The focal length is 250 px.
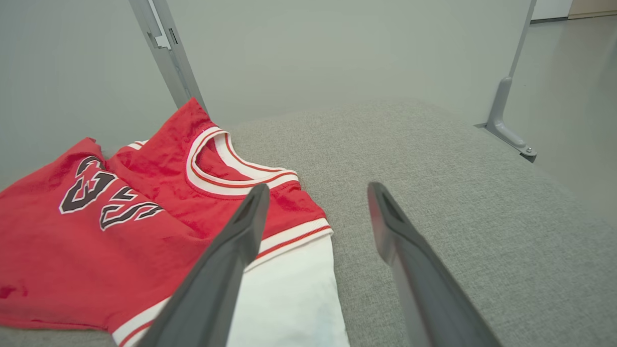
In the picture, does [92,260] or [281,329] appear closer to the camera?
[281,329]

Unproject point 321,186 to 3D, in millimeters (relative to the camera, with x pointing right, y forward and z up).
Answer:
(14, 260, -14)

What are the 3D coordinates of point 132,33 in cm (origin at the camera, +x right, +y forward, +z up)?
(-41.3, 56.3, 32.9)

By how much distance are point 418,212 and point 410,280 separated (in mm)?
167

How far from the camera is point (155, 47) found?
0.592 meters

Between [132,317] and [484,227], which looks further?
[484,227]

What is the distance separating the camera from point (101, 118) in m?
0.664

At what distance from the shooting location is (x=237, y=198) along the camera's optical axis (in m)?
0.246

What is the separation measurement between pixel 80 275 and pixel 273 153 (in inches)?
8.56

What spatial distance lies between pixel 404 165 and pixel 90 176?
34.8 cm

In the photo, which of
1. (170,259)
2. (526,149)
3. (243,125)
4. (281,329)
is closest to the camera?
(281,329)

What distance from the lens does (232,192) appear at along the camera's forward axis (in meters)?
0.248

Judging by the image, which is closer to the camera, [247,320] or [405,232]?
[405,232]

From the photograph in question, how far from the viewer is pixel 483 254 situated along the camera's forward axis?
0.609ft

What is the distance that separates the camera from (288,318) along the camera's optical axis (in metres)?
0.159

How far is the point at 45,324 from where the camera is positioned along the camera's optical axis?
17.0 centimetres

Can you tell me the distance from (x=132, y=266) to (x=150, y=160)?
0.455 ft

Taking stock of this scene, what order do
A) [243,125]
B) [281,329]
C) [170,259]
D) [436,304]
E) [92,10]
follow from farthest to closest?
[92,10] → [243,125] → [170,259] → [281,329] → [436,304]

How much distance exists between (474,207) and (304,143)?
20.5 centimetres

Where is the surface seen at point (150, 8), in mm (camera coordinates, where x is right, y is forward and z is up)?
(-357, 543, 375)

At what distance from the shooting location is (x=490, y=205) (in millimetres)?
222

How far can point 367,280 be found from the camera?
0.179 m

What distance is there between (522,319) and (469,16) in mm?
796
